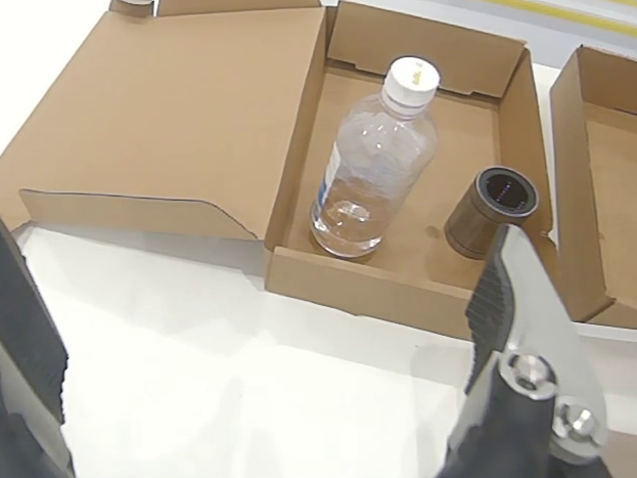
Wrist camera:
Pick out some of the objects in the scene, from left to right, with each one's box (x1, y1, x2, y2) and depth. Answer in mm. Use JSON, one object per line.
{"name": "clear plastic bottle", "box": [311, 57, 440, 258], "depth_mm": 316}
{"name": "dark brown cylinder", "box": [445, 166, 539, 259], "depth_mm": 401}

